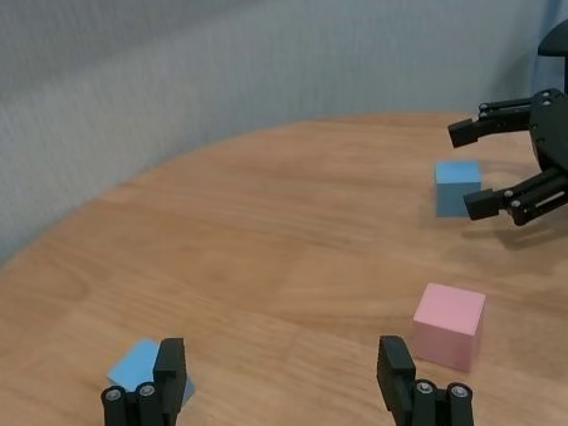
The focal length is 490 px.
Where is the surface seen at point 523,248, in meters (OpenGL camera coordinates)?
(0.158, -0.023, -0.336)

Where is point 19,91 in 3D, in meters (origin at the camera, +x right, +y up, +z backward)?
(-0.225, 0.104, -0.404)

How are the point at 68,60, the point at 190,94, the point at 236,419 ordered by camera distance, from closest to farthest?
the point at 236,419
the point at 68,60
the point at 190,94

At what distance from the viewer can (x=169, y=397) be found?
0.15m

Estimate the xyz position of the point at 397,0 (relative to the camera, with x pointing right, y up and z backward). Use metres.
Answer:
(0.172, 0.324, -0.764)

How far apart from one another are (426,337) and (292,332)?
0.267 ft

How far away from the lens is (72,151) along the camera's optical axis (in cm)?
45.5

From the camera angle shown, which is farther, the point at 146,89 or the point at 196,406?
the point at 146,89

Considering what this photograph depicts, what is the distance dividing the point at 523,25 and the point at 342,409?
1.15 m

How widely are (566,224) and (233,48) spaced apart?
1.255 feet

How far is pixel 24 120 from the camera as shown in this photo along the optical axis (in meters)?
0.41

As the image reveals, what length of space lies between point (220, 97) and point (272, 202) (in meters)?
0.20

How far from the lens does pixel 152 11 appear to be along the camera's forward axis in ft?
1.56

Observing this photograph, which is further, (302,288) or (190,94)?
(190,94)

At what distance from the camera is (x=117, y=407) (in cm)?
13.6

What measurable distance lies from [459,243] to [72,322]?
0.912 ft

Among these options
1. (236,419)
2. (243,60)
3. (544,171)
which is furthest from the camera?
(243,60)

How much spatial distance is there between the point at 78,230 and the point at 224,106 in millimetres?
230

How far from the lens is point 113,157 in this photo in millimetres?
490

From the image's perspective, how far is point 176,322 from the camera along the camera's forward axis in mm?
326

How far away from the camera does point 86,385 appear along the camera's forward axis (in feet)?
0.96

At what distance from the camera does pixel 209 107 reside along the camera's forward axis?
22.08 inches

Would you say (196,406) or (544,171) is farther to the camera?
(544,171)
